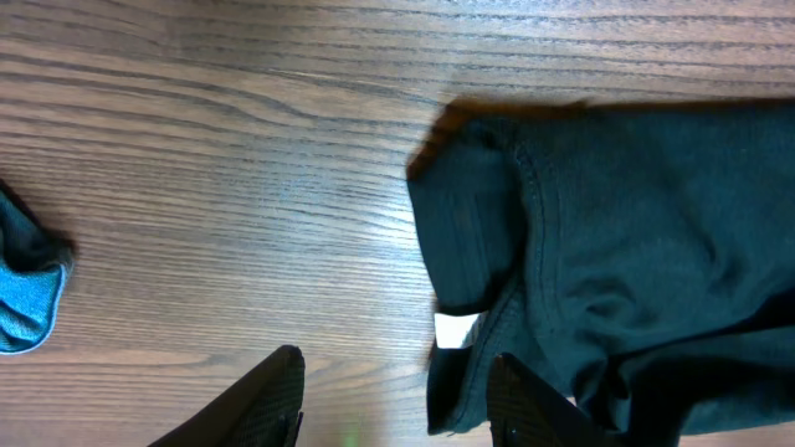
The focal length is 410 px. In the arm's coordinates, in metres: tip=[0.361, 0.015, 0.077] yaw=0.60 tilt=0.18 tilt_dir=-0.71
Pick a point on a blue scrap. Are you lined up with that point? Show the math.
Blue scrap: at (25, 298)
Where the gripper would land: (387, 183)
Error right in the image: about -0.145 m
Error up in the image: about -0.035 m
Image right, in the arm's axes = (cos(yaw), sin(yaw)) = (cos(0.60), sin(0.60)) = (0.825, 0.565)
Image up, in the arm's axes = (-sin(yaw), cos(yaw)) = (-0.565, 0.825)
Move = error right * image right + error up * image up = -0.145 * (0.825, 0.565) + (-0.035) * (-0.565, 0.825) = (-0.100, -0.111) m
Target = tip + move = (0.361, 0.015) + (-0.100, -0.111) = (0.261, -0.096) m
Length of the move = sqrt((-0.100)^2 + (-0.111)^2) = 0.149 m
Lined up (within 0.02 m)? 0.149 >= 0.02, so no
